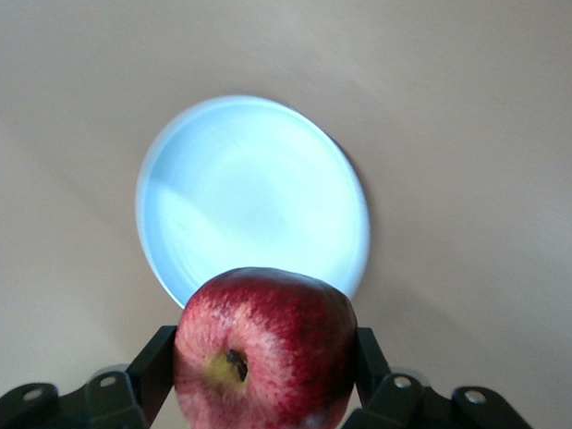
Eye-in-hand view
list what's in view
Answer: red apple, light blue plate, black gripper jaws, plain beige surface
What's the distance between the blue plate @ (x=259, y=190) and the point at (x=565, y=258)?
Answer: approximately 232mm
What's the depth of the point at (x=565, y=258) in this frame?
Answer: approximately 249mm
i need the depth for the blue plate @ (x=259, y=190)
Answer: approximately 303mm
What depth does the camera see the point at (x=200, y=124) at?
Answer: approximately 299mm
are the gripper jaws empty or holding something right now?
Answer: They're holding something, a red apple.
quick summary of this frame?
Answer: A black gripper holds a red apple in front of a round, pale blue plate on a plain beige surface.
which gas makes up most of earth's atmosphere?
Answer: nitrogen
